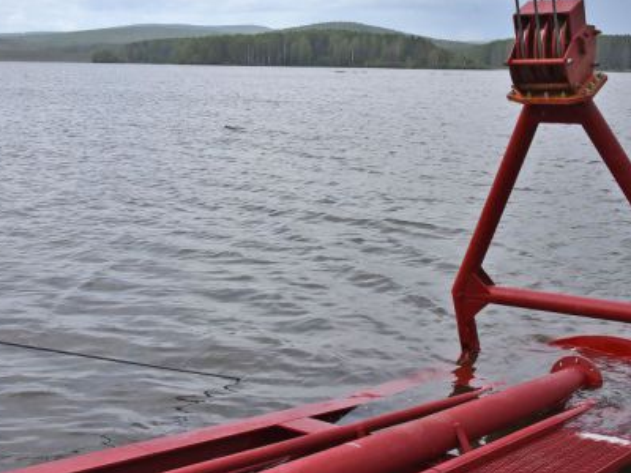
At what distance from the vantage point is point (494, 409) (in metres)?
6.51

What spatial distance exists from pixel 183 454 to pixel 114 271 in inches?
327

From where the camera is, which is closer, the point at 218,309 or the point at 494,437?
the point at 494,437

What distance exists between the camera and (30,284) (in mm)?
12955

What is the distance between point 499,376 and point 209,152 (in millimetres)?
27867

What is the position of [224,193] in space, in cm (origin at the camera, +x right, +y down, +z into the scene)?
(-249, -119, 2423)

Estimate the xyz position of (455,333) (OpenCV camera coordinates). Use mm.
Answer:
(1806, 1258, 11591)

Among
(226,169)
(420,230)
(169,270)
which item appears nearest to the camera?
(169,270)

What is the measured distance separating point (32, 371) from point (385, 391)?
147 inches

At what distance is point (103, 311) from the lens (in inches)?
461

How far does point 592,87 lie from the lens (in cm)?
765

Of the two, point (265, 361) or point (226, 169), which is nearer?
point (265, 361)

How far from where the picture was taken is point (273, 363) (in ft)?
33.4

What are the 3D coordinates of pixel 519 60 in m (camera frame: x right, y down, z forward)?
(1.71, -1.48, 7.52)

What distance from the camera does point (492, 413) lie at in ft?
21.2

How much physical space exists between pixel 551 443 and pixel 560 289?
26.2 feet

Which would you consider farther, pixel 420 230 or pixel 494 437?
pixel 420 230

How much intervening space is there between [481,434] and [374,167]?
82.7 ft

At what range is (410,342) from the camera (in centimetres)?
1119

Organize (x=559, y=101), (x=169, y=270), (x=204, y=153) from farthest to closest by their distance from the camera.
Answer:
(x=204, y=153), (x=169, y=270), (x=559, y=101)

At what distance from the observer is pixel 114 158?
33.0 metres

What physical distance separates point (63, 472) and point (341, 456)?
1.79 m

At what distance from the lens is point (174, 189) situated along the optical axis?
974 inches
